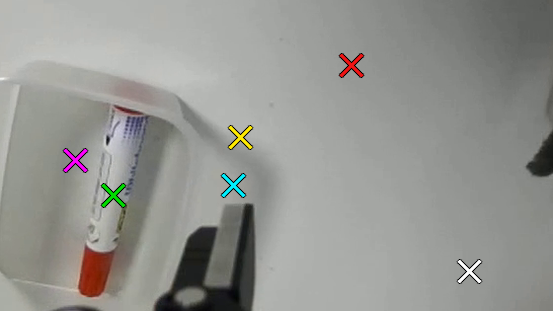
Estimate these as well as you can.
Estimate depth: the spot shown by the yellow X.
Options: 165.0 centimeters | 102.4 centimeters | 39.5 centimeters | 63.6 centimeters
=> 39.5 centimeters
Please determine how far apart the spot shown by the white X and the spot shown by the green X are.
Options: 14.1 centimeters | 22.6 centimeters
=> 22.6 centimeters
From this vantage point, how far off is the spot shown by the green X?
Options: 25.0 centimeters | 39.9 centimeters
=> 39.9 centimeters
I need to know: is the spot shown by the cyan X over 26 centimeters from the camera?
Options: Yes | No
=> Yes
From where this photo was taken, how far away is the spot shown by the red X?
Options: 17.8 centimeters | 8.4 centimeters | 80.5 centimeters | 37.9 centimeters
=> 37.9 centimeters
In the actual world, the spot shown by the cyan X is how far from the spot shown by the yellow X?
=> 3.1 centimeters
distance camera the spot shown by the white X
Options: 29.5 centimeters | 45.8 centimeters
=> 45.8 centimeters
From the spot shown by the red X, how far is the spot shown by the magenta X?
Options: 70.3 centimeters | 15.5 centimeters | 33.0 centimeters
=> 15.5 centimeters
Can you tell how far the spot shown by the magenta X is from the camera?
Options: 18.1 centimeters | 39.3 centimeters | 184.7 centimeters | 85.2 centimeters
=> 39.3 centimeters
